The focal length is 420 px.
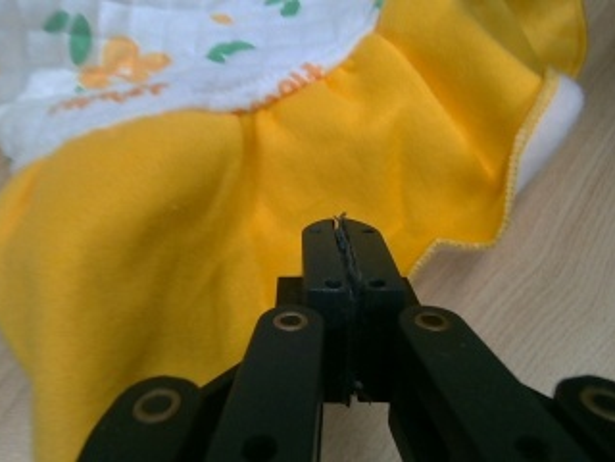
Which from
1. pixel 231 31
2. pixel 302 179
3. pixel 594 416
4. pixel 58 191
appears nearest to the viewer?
pixel 594 416

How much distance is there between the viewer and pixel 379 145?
0.383 ft

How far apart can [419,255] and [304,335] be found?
0.047 m

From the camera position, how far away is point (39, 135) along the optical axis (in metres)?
0.106

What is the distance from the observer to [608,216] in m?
0.142

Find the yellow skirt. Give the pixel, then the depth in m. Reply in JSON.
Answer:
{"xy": [177, 214], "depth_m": 0.086}

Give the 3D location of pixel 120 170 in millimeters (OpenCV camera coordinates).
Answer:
(-36, -12, 79)

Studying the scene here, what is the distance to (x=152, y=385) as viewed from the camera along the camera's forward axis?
0.060 m

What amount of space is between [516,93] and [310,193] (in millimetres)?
62

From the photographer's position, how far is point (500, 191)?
0.116 metres

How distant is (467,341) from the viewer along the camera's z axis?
6.4 cm

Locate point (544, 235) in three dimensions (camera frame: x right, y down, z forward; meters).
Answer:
(0.076, 0.002, 0.135)

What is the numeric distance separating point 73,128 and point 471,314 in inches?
4.70

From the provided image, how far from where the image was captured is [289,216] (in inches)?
4.15

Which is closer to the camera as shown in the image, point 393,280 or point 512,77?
point 393,280

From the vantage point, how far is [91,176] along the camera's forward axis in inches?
3.05

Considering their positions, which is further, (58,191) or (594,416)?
(58,191)

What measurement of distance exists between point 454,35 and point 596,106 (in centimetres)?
8.1
